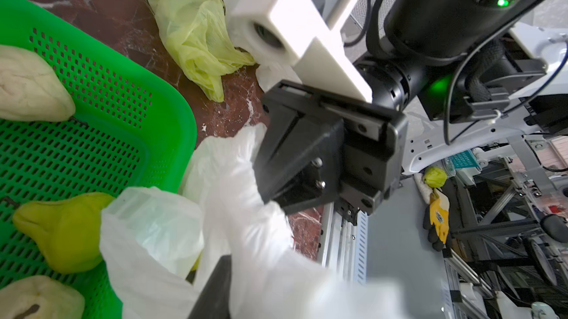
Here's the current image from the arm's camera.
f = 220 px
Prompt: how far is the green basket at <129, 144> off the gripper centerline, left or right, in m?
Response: Left 0.188 meters.

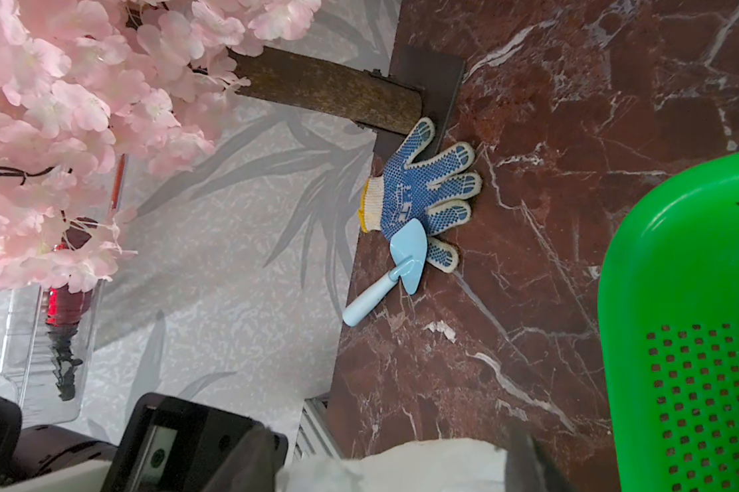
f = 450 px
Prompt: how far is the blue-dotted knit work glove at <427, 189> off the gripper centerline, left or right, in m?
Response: Right 0.047 meters.

